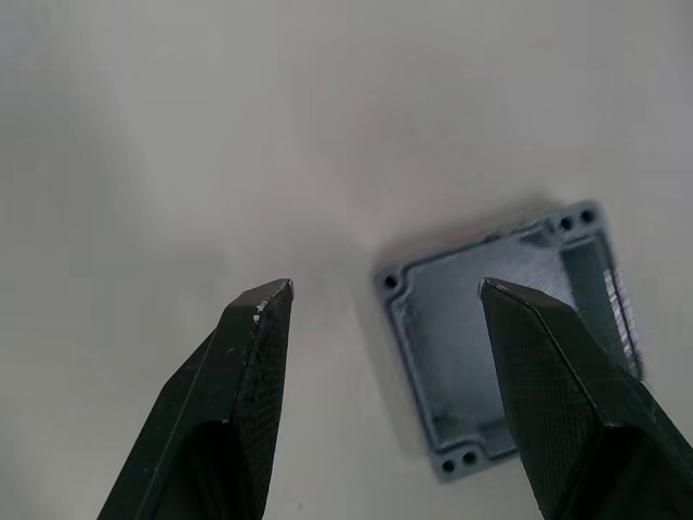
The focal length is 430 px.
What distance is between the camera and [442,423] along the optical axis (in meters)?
0.141

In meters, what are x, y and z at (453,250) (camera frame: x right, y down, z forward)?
(0.034, -0.003, 0.137)

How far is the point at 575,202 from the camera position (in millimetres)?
150

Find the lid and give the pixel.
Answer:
[486,346]

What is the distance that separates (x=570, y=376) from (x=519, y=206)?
9.8 centimetres

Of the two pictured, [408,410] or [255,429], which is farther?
[408,410]

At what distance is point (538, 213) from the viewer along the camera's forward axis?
5.86 inches

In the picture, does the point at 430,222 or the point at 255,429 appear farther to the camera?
the point at 430,222

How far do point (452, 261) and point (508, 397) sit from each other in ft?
0.195

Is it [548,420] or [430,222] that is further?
[430,222]

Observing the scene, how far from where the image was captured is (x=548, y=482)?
0.068m

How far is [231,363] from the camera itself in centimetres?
6.4

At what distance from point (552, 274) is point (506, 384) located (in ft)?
0.232

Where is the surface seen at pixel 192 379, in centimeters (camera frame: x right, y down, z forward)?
(-2.3, 1.8, 6.3)

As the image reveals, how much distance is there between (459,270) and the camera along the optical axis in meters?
0.139

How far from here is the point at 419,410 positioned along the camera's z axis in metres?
0.138

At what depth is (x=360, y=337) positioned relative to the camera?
143mm
